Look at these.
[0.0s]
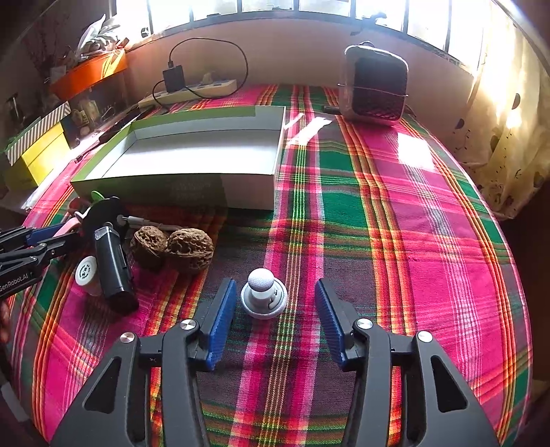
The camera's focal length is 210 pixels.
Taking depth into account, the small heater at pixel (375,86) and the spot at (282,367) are 35 cm apart.
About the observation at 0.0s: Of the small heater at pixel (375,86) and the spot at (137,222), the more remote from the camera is the small heater at pixel (375,86).
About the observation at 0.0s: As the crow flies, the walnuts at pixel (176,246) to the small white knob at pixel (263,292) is 6 cm.
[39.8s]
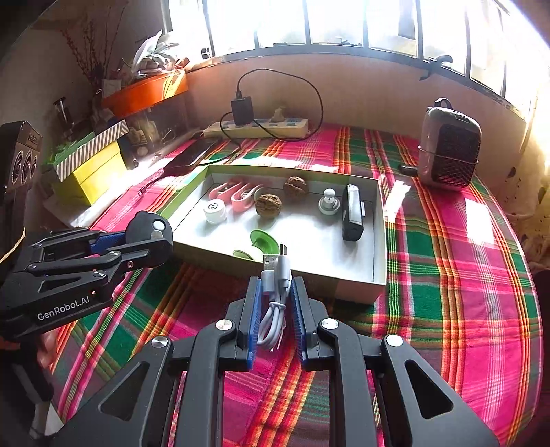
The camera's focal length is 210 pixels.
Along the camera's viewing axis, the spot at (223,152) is 41 cm out.
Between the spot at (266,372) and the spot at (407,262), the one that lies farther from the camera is the spot at (407,262).
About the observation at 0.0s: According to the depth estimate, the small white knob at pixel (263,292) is 10 cm from the camera.
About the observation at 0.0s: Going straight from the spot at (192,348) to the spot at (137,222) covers 12 cm.
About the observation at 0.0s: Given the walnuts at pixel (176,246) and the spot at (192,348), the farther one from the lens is the walnuts at pixel (176,246).
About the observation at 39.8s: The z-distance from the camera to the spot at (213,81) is 49 cm.
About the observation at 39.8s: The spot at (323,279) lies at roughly 15 cm from the camera.
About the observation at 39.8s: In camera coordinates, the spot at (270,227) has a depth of 24 cm.
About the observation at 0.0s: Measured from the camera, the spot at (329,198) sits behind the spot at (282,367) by 8 cm.
